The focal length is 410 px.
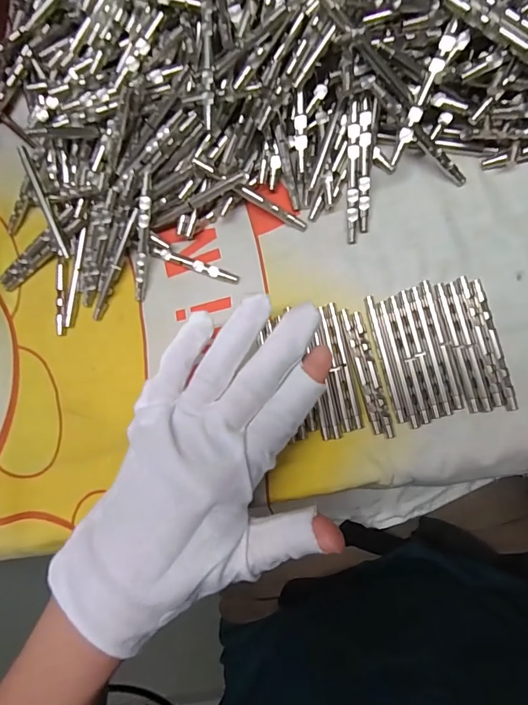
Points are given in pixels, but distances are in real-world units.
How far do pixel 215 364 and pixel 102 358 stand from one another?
9.0cm

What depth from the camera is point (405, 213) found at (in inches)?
8.61

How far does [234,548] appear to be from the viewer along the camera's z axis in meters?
0.186

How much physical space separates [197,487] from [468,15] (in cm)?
23.6

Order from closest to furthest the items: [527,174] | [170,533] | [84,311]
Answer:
[170,533], [527,174], [84,311]

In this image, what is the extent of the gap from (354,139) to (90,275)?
0.538 ft

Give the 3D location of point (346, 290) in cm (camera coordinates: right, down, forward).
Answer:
(4.6, -3.4, 22.4)

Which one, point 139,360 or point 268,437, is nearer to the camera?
point 268,437

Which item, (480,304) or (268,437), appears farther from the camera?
(480,304)

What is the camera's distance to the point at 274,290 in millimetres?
230

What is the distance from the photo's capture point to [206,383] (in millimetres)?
196

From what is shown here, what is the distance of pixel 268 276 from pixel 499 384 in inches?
5.26

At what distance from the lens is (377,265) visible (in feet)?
0.729

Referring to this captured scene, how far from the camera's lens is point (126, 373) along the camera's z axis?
0.792ft

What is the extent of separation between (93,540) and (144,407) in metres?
0.066

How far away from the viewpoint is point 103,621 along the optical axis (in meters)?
0.182

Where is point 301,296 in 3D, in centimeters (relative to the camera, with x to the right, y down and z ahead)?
(2.1, -3.1, 22.7)

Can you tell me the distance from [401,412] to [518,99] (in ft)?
0.526

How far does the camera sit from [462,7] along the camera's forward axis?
6.88 inches

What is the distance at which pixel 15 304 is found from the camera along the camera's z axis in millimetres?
256

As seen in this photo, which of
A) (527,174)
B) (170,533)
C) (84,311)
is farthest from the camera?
(84,311)

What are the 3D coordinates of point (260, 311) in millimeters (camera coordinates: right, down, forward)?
(-1, -19, 192)
